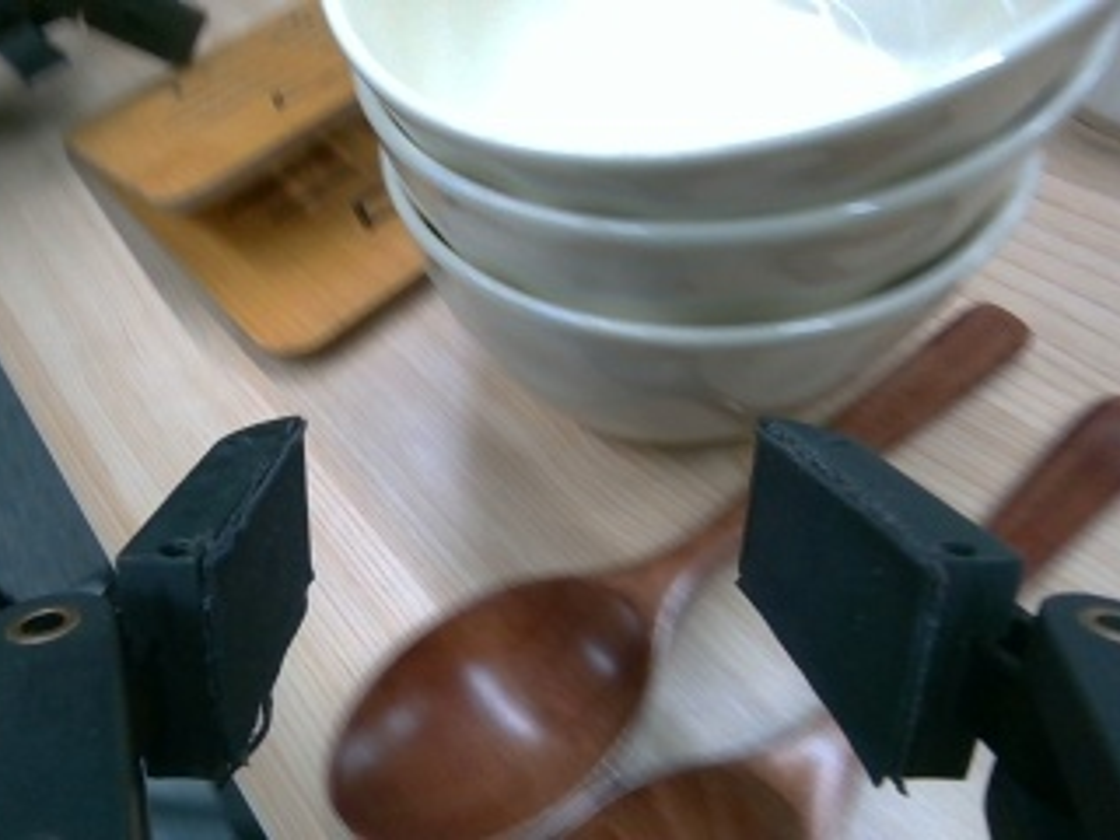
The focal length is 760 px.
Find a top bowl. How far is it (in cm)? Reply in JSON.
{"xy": [694, 110], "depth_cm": 17.1}
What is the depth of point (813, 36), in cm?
16.7
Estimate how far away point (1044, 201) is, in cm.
20.6
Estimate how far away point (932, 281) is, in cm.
11.5
